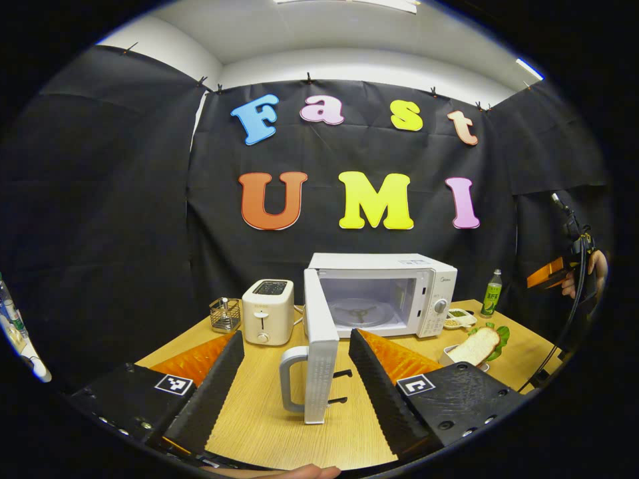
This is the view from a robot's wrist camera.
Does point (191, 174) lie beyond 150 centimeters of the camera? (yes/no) no
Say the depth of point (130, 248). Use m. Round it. 0.55 meters
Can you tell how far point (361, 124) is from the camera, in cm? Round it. 89 centimeters
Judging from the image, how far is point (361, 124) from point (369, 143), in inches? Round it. 5 inches
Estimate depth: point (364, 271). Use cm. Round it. 48 centimeters
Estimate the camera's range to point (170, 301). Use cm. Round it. 70 centimeters
